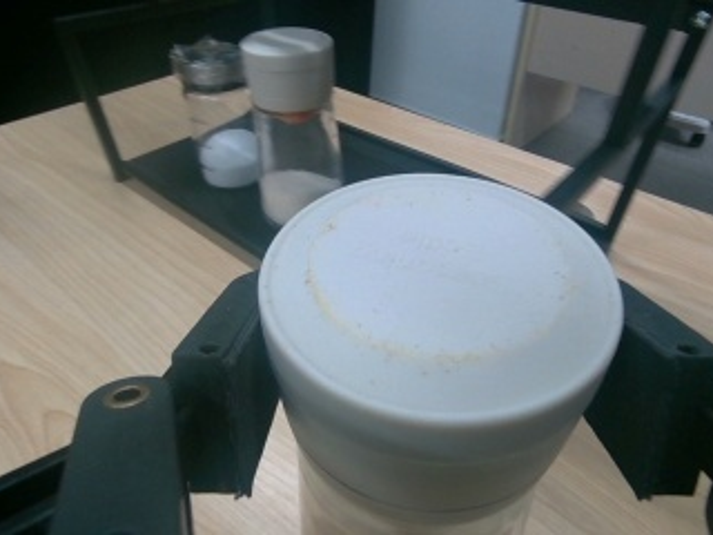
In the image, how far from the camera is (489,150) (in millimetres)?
552

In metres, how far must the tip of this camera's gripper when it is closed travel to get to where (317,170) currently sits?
0.279

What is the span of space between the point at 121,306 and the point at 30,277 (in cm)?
9.1

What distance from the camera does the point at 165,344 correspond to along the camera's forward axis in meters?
0.332

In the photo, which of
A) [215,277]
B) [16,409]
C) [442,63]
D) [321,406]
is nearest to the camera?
[321,406]

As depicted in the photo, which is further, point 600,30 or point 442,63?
point 442,63

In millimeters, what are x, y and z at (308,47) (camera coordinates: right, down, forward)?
(-31, -146, 323)

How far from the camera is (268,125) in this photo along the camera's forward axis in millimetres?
351

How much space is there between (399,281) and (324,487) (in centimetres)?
3.7

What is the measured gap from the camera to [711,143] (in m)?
1.935

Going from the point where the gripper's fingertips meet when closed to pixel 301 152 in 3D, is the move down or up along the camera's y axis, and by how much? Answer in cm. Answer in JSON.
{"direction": "up", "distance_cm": 9.2}

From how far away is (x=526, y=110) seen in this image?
177.7 cm

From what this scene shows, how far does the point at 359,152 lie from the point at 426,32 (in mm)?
1424

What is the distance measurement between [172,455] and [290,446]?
236mm

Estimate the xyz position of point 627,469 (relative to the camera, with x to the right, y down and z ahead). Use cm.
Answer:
(4.5, 3.3, 7.8)

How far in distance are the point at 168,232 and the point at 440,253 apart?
402 mm

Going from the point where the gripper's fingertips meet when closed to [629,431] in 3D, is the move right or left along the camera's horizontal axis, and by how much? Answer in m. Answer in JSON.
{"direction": "right", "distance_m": 0.030}

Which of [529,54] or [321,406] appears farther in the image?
[529,54]

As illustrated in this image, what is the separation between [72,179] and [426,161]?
36.5cm

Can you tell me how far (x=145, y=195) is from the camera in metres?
0.483

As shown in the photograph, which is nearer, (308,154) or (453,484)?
(453,484)

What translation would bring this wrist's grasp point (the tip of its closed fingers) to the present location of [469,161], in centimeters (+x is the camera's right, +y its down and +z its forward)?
(11.0, -12.3, 41.8)

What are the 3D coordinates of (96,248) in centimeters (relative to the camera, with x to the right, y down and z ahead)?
(-21.8, -1.6, 41.8)

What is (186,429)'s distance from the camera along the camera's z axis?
0.234 feet

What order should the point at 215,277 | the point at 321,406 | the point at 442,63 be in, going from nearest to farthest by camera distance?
1. the point at 321,406
2. the point at 215,277
3. the point at 442,63

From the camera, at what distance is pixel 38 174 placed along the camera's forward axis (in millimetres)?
520

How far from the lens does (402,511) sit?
0.234 ft
